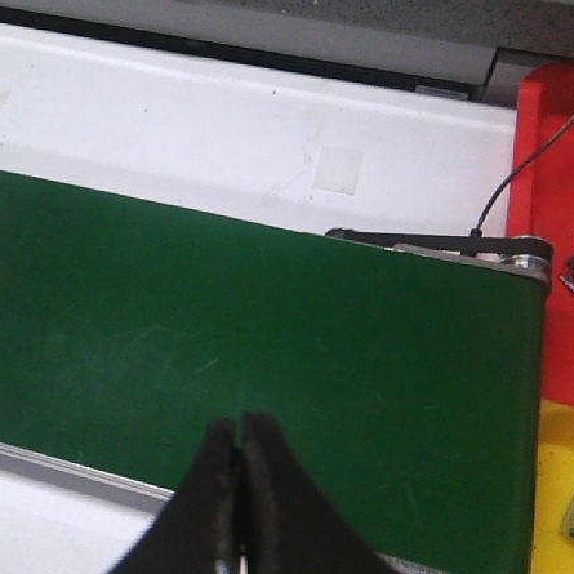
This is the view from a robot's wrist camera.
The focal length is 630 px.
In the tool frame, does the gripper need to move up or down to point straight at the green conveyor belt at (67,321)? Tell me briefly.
Move down.
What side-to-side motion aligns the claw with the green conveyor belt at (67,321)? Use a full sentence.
To be in line with the green conveyor belt at (67,321), the fingertips should slide 9 cm left.
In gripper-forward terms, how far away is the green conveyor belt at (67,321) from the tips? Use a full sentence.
The forward offset of the green conveyor belt at (67,321) from the gripper's fingertips along the gripper's axis is 19 cm.
